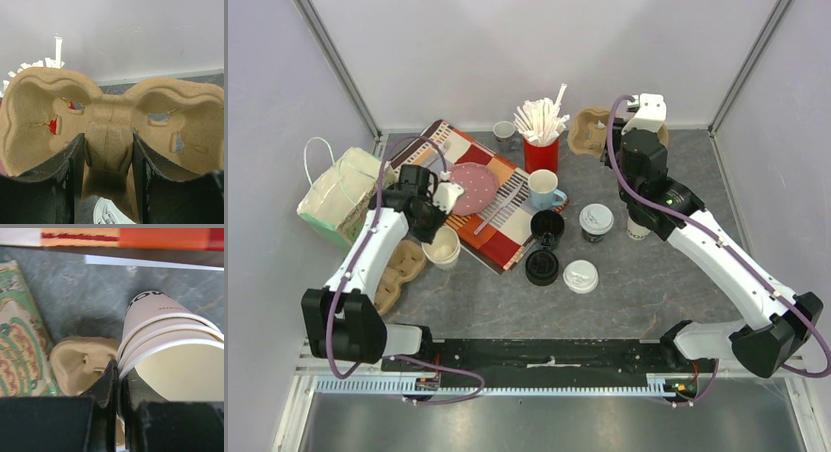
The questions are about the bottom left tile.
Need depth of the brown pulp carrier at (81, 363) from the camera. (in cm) 28.3
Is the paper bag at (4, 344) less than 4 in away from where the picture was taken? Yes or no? no
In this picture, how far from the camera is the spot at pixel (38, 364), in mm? 250
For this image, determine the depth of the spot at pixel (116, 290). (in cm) 23.8
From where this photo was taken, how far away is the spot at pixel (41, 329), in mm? 270
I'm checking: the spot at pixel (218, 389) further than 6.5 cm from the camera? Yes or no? yes
